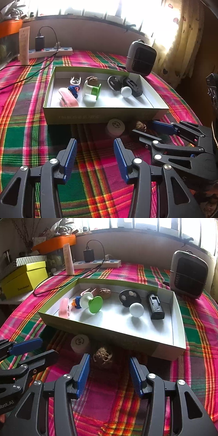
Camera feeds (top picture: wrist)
the pink clip seen at (x=68, y=99)-the cream tube seen at (x=24, y=45) closer to camera:
the pink clip
the white round cap seen at (x=116, y=127) width across:
1.0 inches
farther from camera (the brown walnut seen at (x=141, y=126) vs the grey heater seen at (x=141, y=60)):
the grey heater
camera-to-white round cap seen at (x=116, y=127) distance:
5.9 inches
d(the brown walnut seen at (x=141, y=126), the grey heater seen at (x=141, y=60)):
11.4 inches
